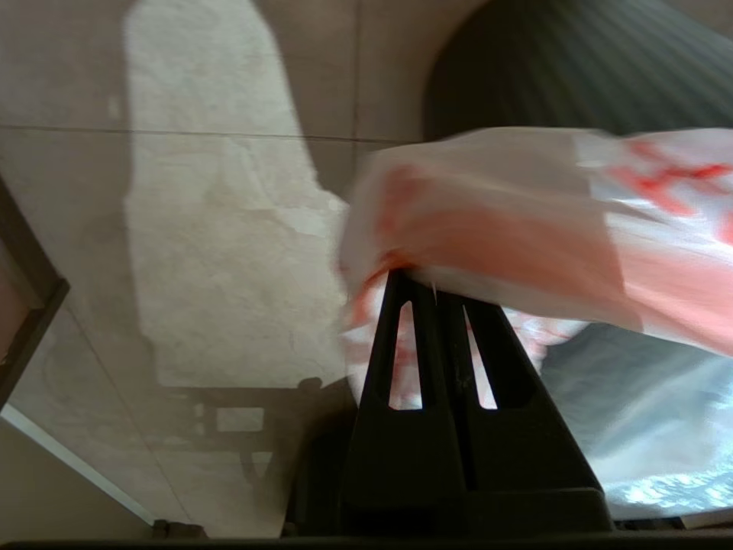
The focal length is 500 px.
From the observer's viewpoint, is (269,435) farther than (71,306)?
Yes

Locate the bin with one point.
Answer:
(607, 69)

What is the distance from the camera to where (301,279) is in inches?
21.05

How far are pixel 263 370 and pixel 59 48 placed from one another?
0.411 meters

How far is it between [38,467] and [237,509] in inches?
13.69

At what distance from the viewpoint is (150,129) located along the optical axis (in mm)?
415

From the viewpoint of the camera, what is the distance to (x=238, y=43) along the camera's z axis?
368mm

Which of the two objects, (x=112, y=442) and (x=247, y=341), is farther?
(x=112, y=442)

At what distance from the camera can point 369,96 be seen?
1.297 feet

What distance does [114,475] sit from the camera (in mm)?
830

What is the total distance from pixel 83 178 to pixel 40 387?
1.197ft

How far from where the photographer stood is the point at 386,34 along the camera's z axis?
36.3 centimetres

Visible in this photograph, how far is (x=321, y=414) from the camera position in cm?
71.8

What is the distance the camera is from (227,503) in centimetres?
90.8

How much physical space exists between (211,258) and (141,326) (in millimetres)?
148

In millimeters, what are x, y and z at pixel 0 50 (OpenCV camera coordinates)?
(-267, -164, 372)

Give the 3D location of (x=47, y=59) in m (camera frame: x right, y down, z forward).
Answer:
(-0.237, -0.160, 0.376)

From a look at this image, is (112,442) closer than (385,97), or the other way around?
(385,97)
